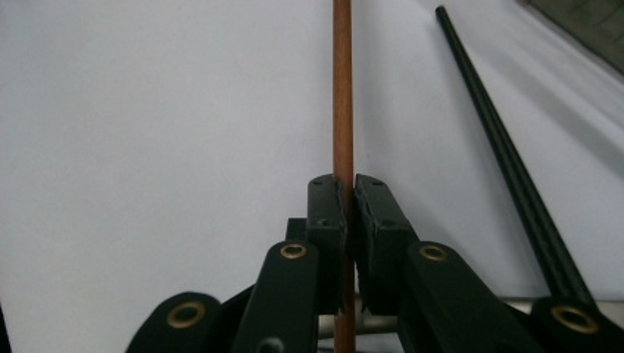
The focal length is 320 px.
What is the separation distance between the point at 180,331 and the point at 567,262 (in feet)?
0.388

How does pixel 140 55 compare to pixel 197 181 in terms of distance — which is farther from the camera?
pixel 140 55

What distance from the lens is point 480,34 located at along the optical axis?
140mm

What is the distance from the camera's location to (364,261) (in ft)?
0.262

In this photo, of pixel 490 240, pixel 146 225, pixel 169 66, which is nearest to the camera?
pixel 490 240

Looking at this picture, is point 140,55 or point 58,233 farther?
point 140,55

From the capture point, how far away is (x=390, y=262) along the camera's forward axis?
7.3cm

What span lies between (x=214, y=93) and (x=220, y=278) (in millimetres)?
87

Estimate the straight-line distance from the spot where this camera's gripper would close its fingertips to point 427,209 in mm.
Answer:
37

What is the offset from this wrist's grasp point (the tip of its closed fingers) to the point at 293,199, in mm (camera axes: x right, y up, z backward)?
(-16, -3, -19)

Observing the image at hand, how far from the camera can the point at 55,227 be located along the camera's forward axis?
148mm

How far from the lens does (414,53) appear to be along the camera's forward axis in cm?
14.4

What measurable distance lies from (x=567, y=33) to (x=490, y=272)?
0.343 feet

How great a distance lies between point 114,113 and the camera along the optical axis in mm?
164

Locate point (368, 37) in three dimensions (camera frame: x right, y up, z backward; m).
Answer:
(0.027, 0.066, -0.151)

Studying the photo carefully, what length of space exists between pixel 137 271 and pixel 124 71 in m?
0.108

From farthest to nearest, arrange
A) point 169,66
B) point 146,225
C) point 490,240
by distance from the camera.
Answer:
1. point 169,66
2. point 146,225
3. point 490,240

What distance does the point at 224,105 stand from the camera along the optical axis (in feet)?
0.502

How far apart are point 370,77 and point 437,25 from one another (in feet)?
0.132

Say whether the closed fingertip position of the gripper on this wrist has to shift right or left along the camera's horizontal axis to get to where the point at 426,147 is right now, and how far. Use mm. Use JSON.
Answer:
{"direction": "right", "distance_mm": 37}

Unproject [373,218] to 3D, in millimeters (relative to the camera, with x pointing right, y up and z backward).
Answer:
(15, -10, -76)

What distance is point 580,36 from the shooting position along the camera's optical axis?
12.7cm

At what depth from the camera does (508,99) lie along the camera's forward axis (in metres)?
0.129

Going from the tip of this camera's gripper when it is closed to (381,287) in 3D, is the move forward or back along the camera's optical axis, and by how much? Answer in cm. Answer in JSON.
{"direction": "back", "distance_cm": 3.8}

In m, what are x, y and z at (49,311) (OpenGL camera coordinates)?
(-0.111, -0.057, -0.135)

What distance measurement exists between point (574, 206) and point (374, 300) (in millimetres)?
90

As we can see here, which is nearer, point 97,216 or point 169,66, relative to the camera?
point 97,216
